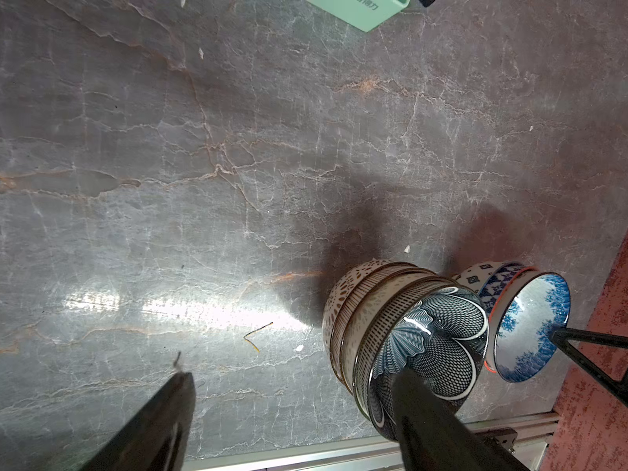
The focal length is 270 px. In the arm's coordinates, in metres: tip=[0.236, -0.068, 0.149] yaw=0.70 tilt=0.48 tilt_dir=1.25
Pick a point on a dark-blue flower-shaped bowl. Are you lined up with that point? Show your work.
Dark-blue flower-shaped bowl: pixel (431, 331)
Where the gripper would land: (223, 262)
Error right in the image: about 0.162 m
Error up in the image: about -0.058 m
Image right, in the arm's axes = (cos(yaw), sin(yaw)) = (cos(0.70), sin(0.70)) = (0.765, 0.644)
Image up, in the arm's axes = (-sin(yaw), cos(yaw)) = (-0.644, 0.765)
Move = error right * image right + error up * image up = 0.162 * (0.765, 0.644) + (-0.058) * (-0.644, 0.765) = (0.161, 0.060) m
Goal = tip + move = (0.236, -0.068) + (0.161, 0.060) = (0.397, -0.008) m
Length of the move = sqrt(0.161^2 + 0.060^2) = 0.172 m
Lined up (within 0.02 m)? 0.172 >= 0.02, so no
